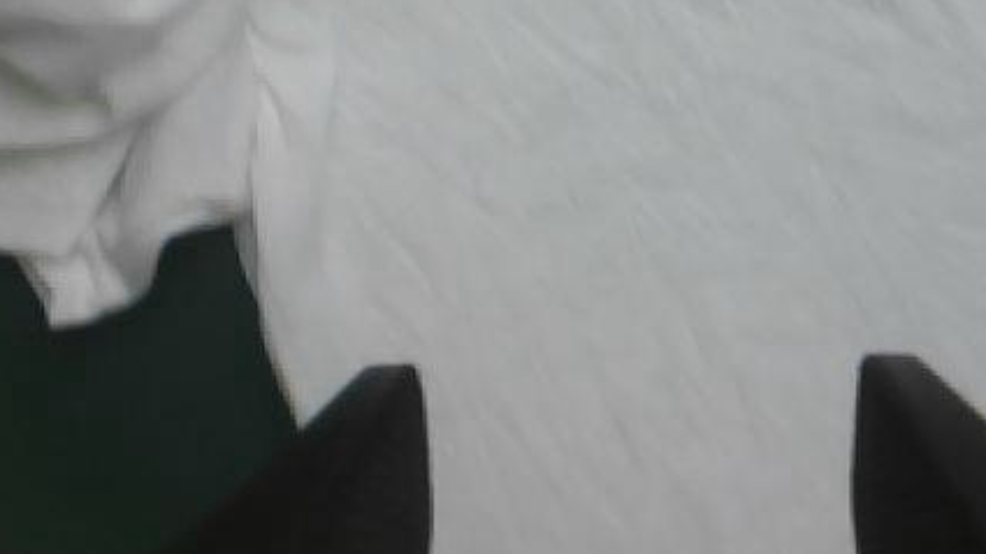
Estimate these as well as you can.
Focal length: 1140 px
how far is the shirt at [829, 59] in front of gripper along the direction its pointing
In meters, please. 0.242 m.
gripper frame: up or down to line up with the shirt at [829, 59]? Down.
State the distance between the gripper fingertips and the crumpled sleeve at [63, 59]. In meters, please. 0.258 m.
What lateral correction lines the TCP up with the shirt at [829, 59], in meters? Right by 0.062 m.
